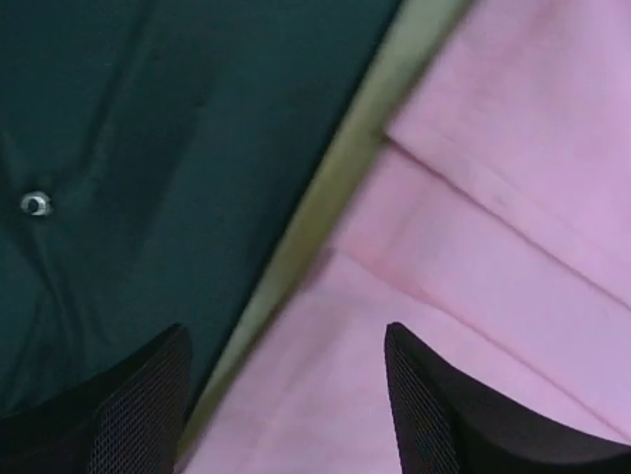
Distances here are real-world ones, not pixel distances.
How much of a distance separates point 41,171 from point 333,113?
0.314ft

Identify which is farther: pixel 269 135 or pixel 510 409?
pixel 269 135

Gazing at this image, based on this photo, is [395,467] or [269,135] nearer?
[269,135]

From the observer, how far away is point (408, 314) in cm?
19.4

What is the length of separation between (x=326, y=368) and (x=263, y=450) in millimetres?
42

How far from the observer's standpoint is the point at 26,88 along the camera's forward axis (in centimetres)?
17.3

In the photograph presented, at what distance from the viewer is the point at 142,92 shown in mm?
174

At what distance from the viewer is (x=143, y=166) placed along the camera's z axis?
0.18m

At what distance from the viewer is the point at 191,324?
195 millimetres

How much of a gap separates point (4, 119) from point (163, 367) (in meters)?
0.11

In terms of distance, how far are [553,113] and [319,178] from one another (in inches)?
3.00

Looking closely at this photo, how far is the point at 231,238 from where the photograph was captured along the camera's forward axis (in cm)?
18.7

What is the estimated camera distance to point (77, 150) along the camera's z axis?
17.8 cm

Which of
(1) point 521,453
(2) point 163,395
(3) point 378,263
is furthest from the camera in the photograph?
(3) point 378,263

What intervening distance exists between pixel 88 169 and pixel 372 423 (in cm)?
13.4

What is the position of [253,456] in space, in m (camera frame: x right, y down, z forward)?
(-0.023, 0.083, 0.208)

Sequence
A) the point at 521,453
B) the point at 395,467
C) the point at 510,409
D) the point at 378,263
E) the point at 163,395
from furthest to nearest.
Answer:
the point at 395,467 > the point at 378,263 > the point at 163,395 > the point at 510,409 > the point at 521,453

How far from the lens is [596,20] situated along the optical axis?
16.9cm

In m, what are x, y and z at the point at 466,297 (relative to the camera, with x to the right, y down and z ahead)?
(0.052, 0.021, 0.193)

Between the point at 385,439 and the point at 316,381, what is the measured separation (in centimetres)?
3.6

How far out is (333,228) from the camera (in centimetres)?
18.6

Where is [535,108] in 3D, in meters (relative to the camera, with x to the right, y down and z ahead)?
(0.069, -0.040, 0.177)

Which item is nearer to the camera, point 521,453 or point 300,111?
point 521,453
